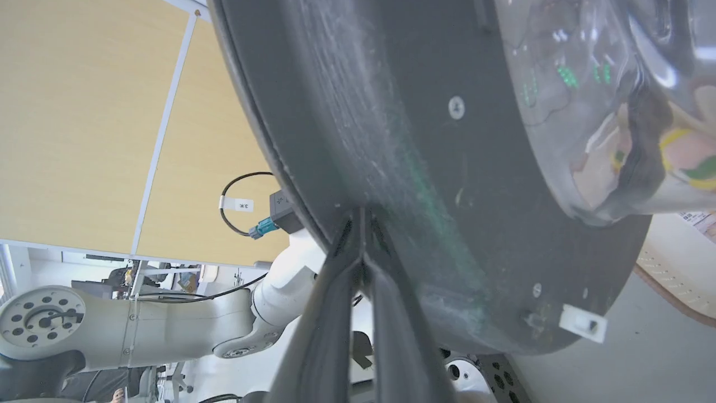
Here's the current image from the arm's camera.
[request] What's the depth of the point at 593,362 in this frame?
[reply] about 0.459m
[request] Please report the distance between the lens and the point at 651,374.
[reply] about 0.409m
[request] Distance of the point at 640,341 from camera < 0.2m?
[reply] no
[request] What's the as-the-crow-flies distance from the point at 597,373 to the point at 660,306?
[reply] about 0.153m
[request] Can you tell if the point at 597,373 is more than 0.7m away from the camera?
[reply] no
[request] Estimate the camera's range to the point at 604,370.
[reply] about 0.454m
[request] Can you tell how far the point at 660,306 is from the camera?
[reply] about 0.423m
